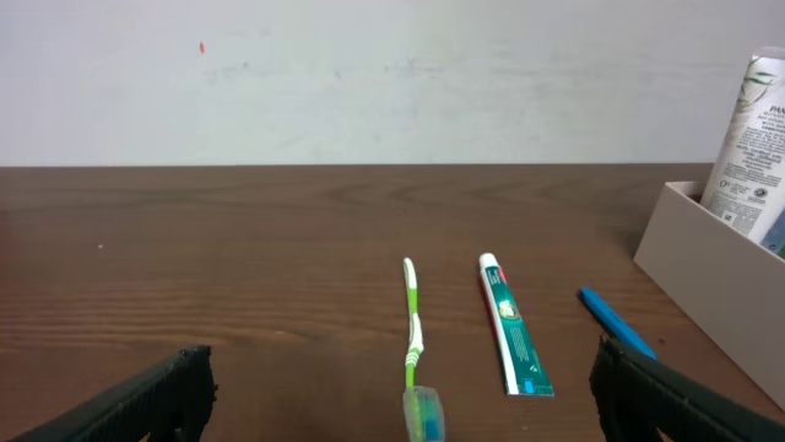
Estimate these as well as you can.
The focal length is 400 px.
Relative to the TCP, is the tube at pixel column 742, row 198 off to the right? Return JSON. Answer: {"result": true}
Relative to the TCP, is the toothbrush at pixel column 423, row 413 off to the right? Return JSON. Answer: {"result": true}
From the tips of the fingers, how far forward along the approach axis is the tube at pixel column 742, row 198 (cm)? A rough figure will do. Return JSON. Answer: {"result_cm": 23}
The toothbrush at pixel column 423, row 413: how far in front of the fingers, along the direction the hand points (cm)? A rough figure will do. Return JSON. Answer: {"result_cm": 10}
